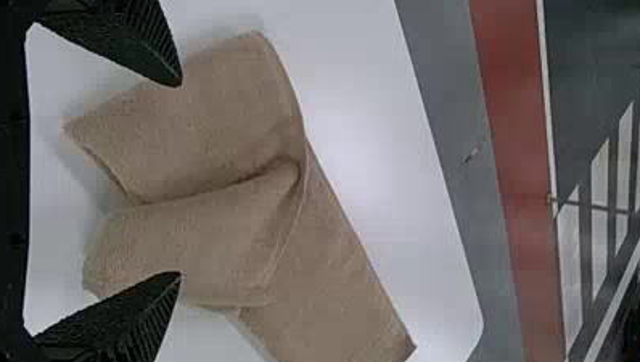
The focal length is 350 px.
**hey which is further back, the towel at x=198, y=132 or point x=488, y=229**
point x=488, y=229

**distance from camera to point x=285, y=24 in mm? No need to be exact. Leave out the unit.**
343

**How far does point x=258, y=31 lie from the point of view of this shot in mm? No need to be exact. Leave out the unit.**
296

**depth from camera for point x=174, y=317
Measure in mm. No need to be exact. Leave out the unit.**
322

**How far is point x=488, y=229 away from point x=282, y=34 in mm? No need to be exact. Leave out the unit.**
2481

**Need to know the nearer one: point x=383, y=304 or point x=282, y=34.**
point x=282, y=34

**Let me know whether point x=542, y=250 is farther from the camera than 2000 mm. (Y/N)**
Y

